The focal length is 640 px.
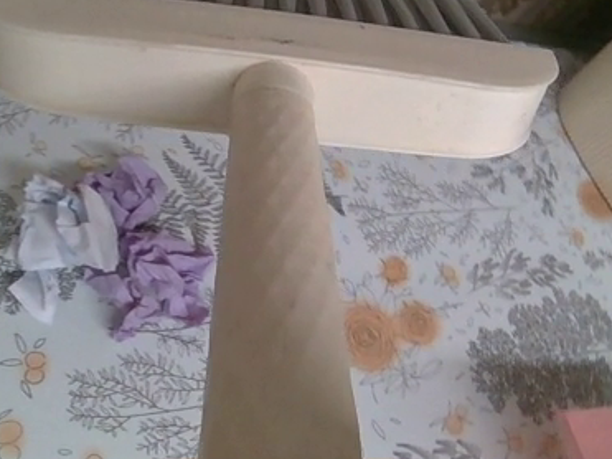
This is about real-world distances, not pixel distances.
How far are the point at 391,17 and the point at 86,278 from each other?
0.221 meters

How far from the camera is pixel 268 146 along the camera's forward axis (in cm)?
12.9

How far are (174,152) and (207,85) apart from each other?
0.832ft

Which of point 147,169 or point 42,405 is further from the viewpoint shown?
point 147,169

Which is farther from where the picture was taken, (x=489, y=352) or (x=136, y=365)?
(x=489, y=352)

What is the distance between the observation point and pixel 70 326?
1.076 feet

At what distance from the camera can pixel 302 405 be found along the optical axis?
85 millimetres

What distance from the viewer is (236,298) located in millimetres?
100

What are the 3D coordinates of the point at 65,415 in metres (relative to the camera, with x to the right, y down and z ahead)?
(-0.119, 0.092, 0.307)

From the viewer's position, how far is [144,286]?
1.102 ft

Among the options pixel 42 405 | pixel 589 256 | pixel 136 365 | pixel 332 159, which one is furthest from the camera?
pixel 589 256

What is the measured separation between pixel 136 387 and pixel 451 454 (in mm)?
198

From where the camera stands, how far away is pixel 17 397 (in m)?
0.301

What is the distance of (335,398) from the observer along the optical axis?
0.088 m

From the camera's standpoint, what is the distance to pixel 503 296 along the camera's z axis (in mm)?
472

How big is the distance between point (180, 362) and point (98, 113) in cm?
21.0

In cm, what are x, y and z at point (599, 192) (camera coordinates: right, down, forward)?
(25.6, -3.2, 57.8)
